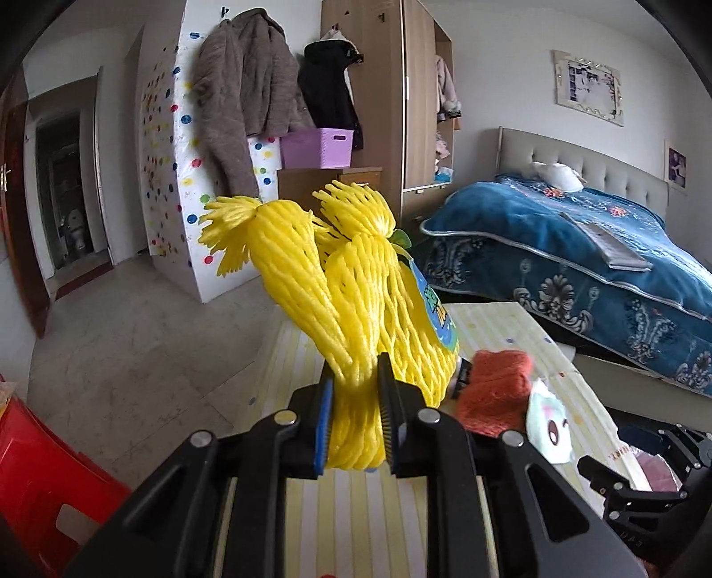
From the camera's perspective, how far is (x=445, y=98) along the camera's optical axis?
5.761ft

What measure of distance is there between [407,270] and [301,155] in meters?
1.440

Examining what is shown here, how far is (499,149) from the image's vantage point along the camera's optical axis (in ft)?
6.297

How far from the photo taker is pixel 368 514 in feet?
0.565

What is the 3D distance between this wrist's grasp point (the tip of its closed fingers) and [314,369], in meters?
0.210

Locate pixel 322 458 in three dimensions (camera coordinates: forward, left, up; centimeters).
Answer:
(6.4, 0.9, -4.2)

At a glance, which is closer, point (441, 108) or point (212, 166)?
point (212, 166)

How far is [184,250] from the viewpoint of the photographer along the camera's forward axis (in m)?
1.173

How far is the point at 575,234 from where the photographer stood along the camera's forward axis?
43.4 cm

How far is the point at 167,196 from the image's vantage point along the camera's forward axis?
1.077 m

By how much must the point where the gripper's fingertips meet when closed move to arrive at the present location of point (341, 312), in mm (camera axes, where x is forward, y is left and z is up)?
(-23, 5, 30)

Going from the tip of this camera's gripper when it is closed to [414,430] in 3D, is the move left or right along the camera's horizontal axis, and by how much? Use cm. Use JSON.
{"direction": "right", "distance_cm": 1.7}

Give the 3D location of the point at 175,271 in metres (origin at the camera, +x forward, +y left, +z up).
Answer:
(1.356, 1.056, 0.171)

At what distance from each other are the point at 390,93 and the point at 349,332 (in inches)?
64.53

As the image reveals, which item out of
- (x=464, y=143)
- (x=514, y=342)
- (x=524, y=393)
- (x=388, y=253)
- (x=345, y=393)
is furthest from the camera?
(x=464, y=143)

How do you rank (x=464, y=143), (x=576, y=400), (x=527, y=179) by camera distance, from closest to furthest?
(x=576, y=400)
(x=527, y=179)
(x=464, y=143)

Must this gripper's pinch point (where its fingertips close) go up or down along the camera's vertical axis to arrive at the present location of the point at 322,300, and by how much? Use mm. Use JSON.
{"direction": "up", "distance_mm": 35}

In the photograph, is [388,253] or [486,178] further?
[486,178]

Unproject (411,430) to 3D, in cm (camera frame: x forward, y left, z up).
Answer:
(7.1, -1.6, -3.7)

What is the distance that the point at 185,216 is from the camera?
105.9 cm

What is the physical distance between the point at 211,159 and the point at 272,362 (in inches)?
46.14

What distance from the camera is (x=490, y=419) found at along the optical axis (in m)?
0.221

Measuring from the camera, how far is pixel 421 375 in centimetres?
13.1

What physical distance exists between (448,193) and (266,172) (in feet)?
5.298

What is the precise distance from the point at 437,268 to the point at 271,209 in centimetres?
59.2

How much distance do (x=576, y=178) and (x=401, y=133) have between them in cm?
139.0

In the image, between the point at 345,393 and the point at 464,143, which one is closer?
the point at 345,393
